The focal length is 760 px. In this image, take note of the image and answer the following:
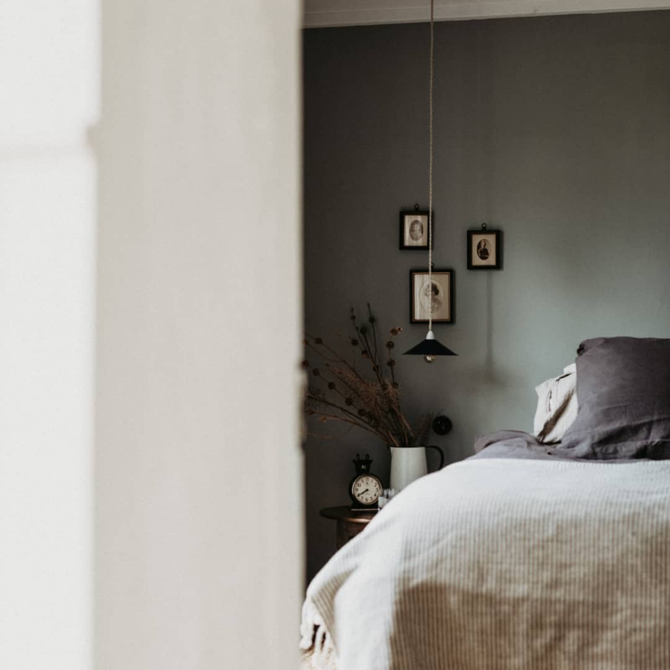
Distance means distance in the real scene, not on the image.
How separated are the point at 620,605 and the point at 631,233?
2.34 m

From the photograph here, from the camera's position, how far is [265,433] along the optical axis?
0.64 meters

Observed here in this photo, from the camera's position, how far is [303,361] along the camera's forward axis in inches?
143

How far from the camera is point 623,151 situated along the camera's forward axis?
11.6 ft

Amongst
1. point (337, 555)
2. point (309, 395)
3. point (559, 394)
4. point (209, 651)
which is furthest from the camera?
point (309, 395)

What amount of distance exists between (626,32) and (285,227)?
326 cm

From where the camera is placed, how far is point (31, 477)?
0.24 m

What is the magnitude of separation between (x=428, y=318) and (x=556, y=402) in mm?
798

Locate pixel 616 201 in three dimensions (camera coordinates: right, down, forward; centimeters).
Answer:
(131, -62, 353)

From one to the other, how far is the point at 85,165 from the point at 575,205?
3.54m

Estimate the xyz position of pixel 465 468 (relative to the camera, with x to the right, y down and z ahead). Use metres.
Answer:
(0.38, 0.38, 2.19)

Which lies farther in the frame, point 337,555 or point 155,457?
point 337,555

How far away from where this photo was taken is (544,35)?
3.60 meters

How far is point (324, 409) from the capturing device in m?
3.67

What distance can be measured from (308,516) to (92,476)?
3502mm

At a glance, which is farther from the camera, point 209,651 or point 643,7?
point 643,7

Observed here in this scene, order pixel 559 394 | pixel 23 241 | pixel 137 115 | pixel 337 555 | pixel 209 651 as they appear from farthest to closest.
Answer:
pixel 559 394 > pixel 337 555 > pixel 209 651 > pixel 137 115 > pixel 23 241

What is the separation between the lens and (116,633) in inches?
11.7

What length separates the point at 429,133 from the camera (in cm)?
366

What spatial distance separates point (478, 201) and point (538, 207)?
0.28 meters

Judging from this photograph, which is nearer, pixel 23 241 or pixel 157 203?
pixel 23 241

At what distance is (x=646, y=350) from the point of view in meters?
2.74

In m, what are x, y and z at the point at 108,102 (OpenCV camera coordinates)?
(-0.09, -0.09, 0.30)
